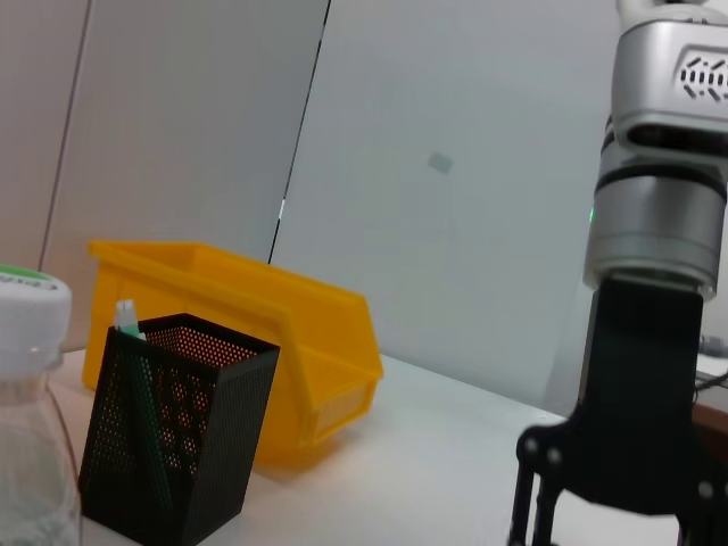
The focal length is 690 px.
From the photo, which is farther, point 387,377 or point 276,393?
point 387,377

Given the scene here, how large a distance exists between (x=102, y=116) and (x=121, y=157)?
0.044 meters

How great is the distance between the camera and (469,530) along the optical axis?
1.609 feet

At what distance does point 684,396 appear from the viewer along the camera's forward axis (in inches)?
11.29

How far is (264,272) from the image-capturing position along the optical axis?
2.047 feet

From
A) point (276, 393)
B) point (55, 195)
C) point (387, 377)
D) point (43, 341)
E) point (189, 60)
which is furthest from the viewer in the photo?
point (387, 377)

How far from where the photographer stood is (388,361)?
0.878 metres

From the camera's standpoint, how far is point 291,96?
0.889 m

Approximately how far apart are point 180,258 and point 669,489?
0.465m

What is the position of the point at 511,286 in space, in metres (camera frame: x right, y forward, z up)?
(0.195, 0.872, -0.012)

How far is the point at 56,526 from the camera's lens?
0.174 meters

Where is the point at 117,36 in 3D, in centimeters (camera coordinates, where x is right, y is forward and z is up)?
(-20.2, 59.2, 20.3)

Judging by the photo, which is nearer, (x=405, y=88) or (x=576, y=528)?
(x=576, y=528)

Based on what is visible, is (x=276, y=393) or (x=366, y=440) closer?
(x=276, y=393)

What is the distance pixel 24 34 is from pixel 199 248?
0.226 meters

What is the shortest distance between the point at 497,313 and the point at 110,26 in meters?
0.548

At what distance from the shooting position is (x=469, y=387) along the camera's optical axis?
2.795 ft

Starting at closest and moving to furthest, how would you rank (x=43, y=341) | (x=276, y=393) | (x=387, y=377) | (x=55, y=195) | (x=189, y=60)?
(x=43, y=341)
(x=276, y=393)
(x=55, y=195)
(x=189, y=60)
(x=387, y=377)

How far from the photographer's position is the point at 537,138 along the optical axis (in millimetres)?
849

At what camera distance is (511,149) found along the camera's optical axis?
859 mm

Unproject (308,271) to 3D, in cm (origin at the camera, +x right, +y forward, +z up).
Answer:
(-6.5, 94.9, 0.7)

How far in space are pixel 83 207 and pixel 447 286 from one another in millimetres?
461

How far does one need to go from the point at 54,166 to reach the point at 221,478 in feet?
1.042
